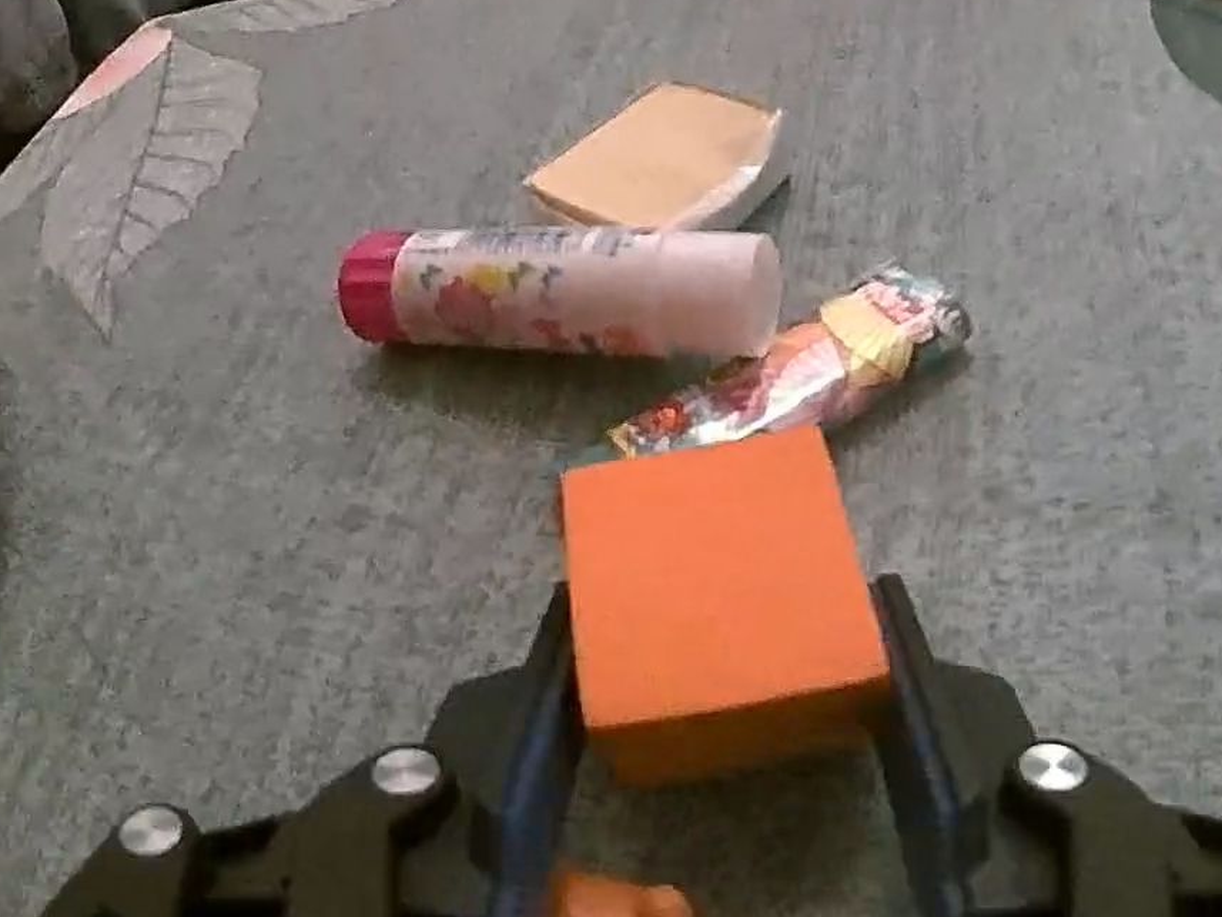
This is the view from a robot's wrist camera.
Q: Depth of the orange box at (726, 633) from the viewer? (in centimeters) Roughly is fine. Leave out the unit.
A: 10
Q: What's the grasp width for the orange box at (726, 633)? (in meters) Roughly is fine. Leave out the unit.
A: 0.03
